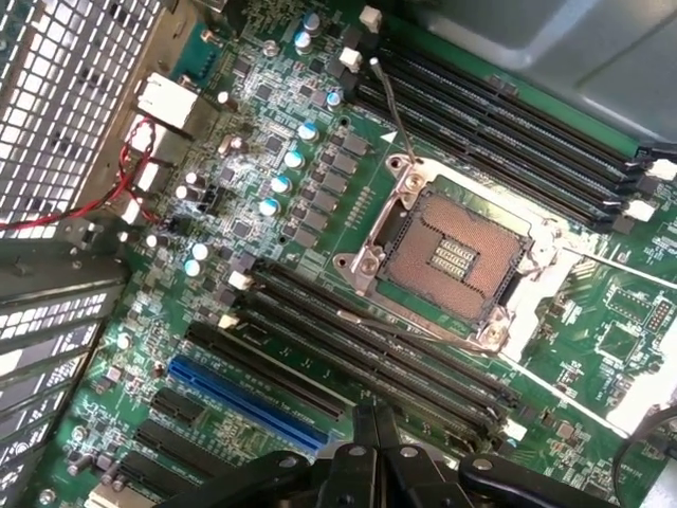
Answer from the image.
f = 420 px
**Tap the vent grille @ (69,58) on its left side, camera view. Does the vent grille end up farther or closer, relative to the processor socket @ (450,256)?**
closer

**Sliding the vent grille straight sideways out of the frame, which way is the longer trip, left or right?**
right

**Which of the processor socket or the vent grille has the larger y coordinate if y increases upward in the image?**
the vent grille

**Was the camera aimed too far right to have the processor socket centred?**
no

